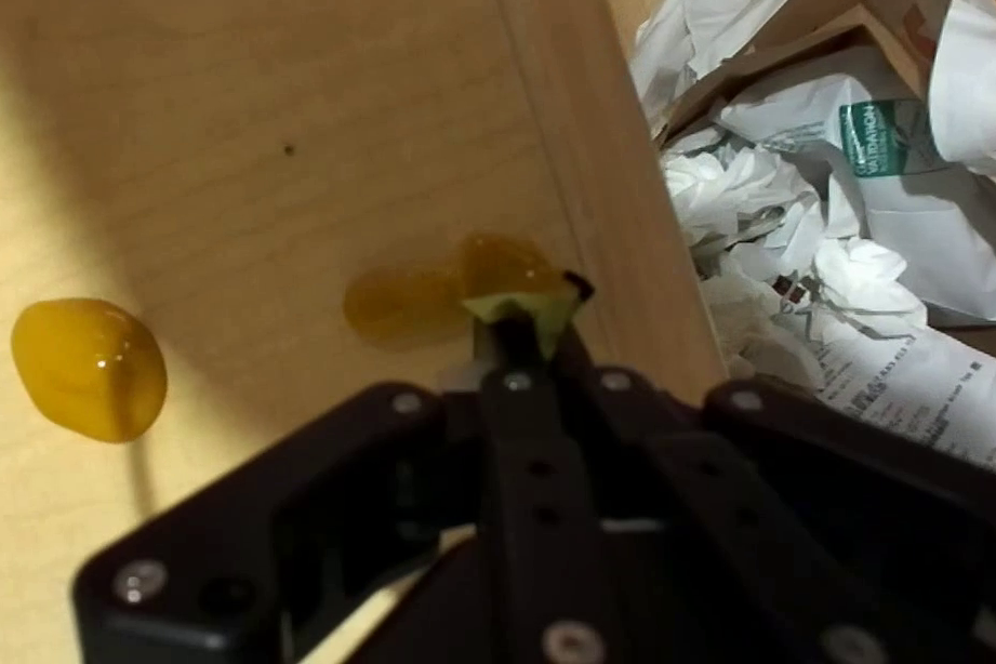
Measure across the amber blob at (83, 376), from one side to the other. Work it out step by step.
Real size: about 3.6 cm
Edge pixels: (64, 426), (111, 304)
Size in the image = sqrt((111 - 64)^2 + (426 - 304)^2) = 131 px
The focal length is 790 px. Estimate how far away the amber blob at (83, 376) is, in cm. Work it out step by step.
Distance from the camera = focal length * real size / size in the image = 790 * 3.6 / 131 = 21.7 cm
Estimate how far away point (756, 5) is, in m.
0.465
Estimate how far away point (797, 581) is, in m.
0.077
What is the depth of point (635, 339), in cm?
18.5
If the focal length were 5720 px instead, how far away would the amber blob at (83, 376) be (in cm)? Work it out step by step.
Distance from the camera = focal length * real size / size in the image = 5720 * 3.6 / 131 = 157.2 cm
